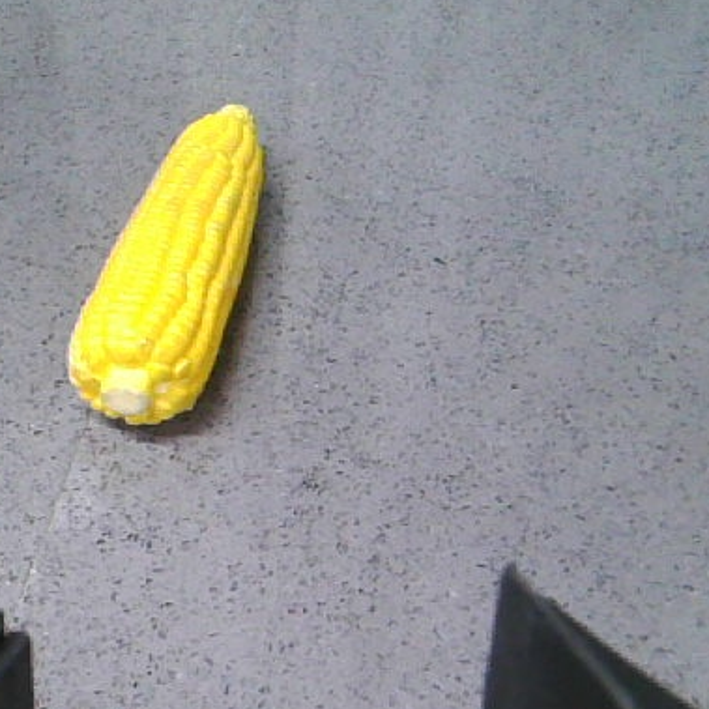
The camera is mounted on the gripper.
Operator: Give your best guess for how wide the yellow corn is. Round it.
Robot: 2 inches
